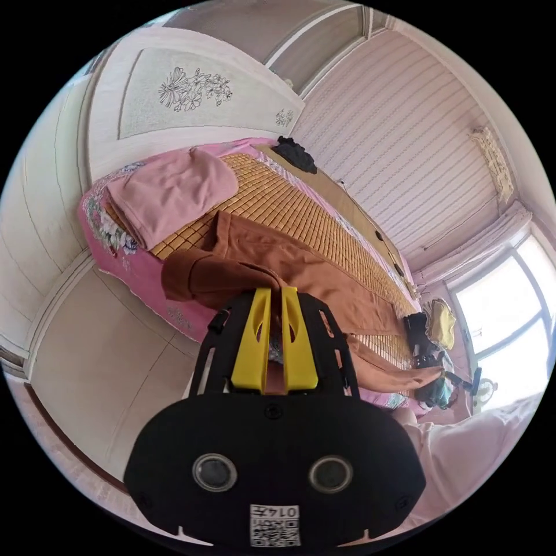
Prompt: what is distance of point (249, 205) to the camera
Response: 57.6 centimeters

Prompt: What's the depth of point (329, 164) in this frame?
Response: 164.4 centimeters

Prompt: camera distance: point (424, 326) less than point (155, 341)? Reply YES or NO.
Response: NO

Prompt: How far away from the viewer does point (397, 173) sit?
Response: 139.9 centimeters

